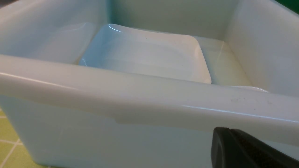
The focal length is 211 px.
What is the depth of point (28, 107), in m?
0.166
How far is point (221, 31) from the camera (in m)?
0.554
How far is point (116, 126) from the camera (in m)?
0.165
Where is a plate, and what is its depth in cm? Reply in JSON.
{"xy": [149, 56], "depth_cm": 46.3}
